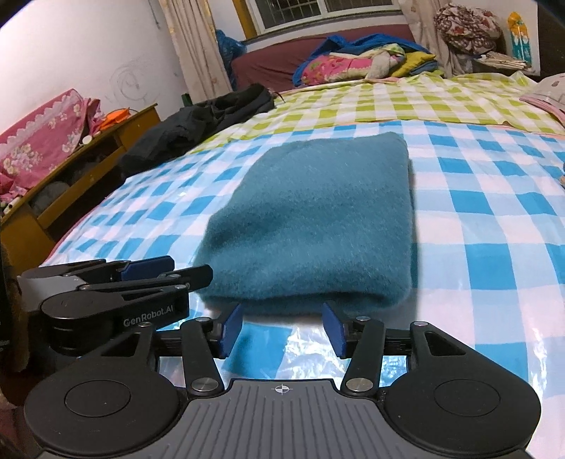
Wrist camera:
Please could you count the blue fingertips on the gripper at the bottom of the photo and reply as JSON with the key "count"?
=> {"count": 2}
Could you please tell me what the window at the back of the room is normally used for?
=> Letting in light and air
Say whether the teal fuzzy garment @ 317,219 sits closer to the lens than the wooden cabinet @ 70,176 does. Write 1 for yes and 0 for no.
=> 1
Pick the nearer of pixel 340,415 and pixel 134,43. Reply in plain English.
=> Pixel 340,415, by the look of it.
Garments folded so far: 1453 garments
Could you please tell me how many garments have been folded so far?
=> 1453 garments
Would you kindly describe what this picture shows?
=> A black gripper with blue-tipped fingers is in front of a folded teal fuzzy garment on a blue-and-white checked sheet, with piles of fabric and a window in the background.
